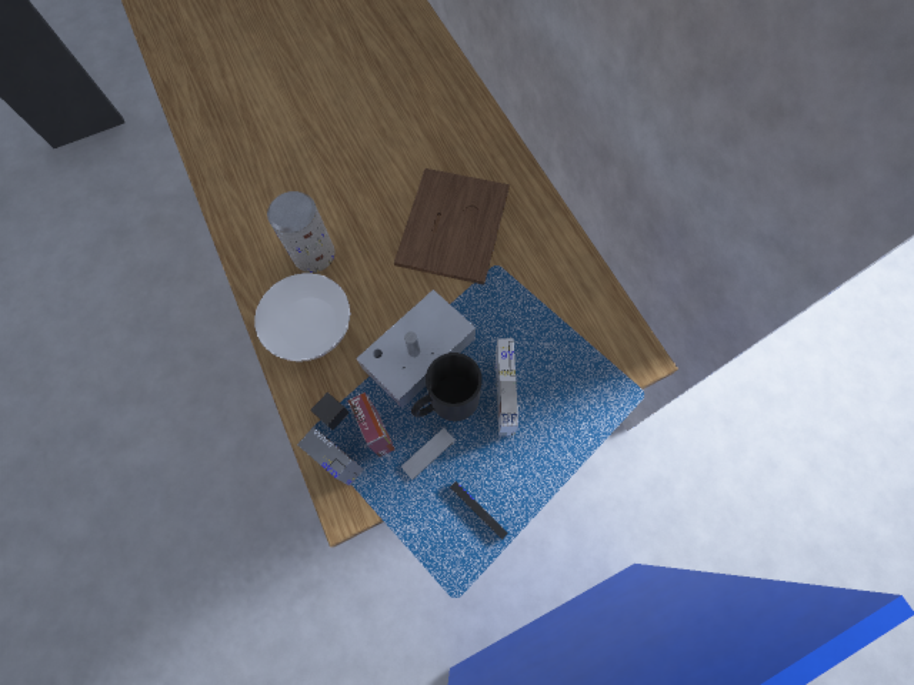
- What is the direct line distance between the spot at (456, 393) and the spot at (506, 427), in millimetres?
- 103 mm
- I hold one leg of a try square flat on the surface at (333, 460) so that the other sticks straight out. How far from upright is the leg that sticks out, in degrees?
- 1°
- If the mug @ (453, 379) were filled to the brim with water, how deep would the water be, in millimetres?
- 86 mm
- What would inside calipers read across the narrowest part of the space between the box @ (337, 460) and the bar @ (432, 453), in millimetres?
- 50 mm
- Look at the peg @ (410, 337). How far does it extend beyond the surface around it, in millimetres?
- 53 mm
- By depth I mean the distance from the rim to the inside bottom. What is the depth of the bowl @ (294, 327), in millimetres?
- 29 mm
